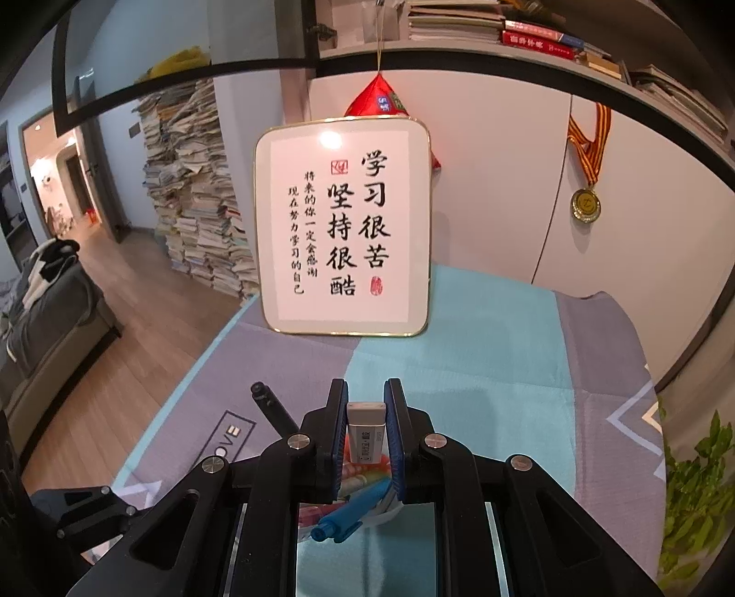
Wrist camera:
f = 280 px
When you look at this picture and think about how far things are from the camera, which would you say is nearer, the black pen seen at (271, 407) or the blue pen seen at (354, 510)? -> the blue pen
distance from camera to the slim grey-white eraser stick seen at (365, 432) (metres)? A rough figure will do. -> 0.11 m
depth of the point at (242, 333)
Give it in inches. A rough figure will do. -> 13 in
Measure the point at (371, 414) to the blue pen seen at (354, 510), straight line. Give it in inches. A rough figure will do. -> 2 in
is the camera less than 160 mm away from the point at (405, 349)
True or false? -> false
